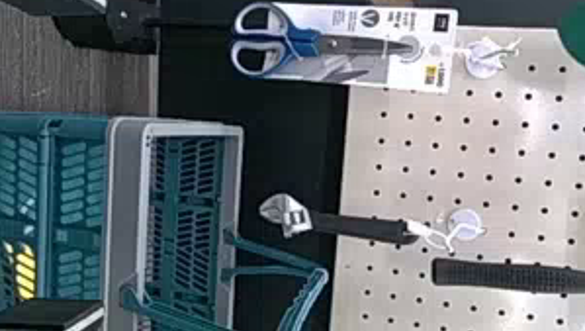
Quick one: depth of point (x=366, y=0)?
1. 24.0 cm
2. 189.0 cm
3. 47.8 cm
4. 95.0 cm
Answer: 3.
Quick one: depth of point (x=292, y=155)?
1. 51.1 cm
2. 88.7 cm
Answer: 1.
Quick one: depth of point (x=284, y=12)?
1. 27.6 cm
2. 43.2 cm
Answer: 2.
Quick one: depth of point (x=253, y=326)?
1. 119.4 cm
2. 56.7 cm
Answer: 2.
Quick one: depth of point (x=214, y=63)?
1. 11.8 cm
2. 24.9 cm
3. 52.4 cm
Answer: 3.
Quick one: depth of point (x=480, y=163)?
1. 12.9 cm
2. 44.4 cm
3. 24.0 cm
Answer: 2.
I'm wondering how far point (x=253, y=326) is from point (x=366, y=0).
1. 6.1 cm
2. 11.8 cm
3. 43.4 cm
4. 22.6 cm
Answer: 3.
